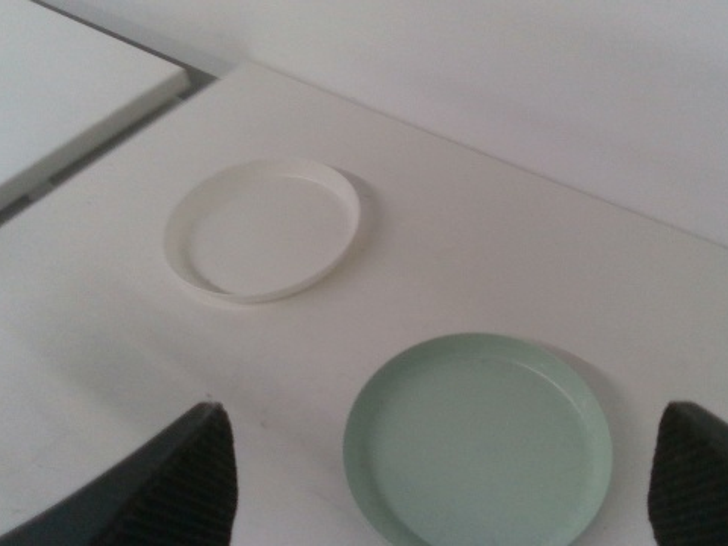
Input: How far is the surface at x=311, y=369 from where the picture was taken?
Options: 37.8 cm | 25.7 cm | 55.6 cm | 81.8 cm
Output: 55.6 cm
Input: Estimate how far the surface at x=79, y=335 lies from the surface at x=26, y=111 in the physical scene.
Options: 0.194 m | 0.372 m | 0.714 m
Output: 0.372 m
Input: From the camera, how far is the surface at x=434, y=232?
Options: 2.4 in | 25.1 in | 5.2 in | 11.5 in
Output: 25.1 in
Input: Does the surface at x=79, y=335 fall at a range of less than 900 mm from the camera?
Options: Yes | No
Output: Yes
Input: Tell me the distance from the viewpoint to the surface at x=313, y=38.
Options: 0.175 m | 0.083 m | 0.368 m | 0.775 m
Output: 0.775 m
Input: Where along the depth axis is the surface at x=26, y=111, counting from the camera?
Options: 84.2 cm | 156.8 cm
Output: 84.2 cm
